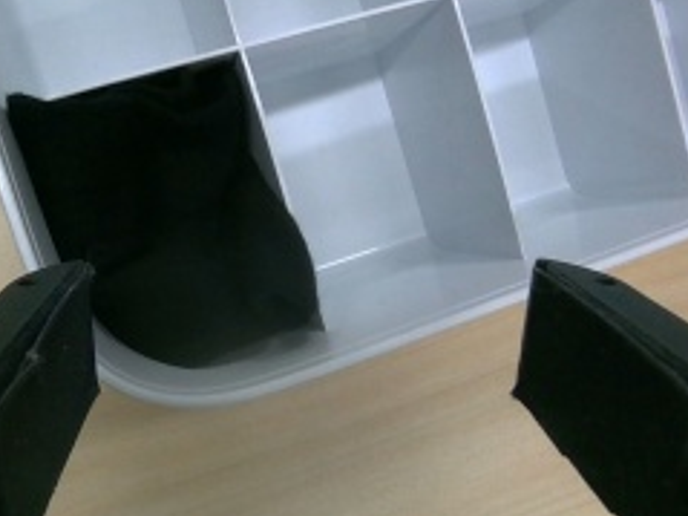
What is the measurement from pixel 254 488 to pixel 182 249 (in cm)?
10.5

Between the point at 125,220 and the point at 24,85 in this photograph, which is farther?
the point at 24,85

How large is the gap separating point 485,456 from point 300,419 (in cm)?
7.7

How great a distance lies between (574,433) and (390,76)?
6.12 inches

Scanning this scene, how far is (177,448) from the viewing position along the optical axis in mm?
207

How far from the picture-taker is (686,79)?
269 millimetres

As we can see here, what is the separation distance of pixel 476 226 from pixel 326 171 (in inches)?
2.14

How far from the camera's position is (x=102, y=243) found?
0.487 feet

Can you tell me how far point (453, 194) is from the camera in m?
0.209

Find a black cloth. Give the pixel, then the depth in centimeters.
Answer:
(177, 223), 15.7 centimeters

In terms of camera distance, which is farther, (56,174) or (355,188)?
(355,188)

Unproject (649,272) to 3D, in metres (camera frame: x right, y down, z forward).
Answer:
(0.123, 0.006, 0.277)

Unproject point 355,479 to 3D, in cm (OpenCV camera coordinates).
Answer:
(0.3, 8.1, 23.2)

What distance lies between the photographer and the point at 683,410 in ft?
0.239

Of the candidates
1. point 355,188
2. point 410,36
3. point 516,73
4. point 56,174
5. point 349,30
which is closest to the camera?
point 56,174

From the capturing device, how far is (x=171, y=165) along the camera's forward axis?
15.3 cm

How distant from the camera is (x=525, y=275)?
0.170 meters

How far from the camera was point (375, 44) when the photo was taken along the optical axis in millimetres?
207
